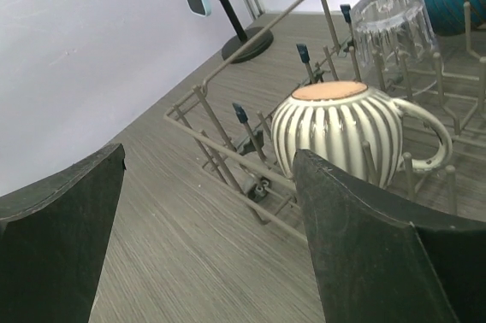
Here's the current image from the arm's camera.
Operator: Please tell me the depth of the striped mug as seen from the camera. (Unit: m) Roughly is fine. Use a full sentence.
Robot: The striped mug appears at a camera distance of 0.23 m.
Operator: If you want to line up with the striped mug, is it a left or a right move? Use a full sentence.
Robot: In this image, the striped mug sits on the gripper's right.
